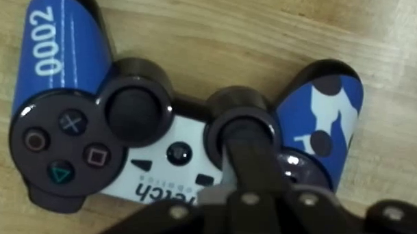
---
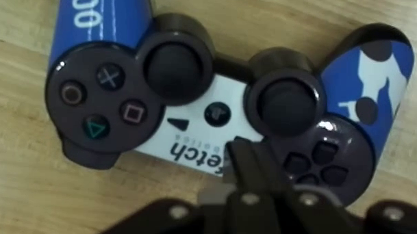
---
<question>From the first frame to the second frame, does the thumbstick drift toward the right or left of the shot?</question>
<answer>Right.</answer>
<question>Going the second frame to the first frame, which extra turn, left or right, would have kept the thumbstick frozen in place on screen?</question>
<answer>Left.</answer>
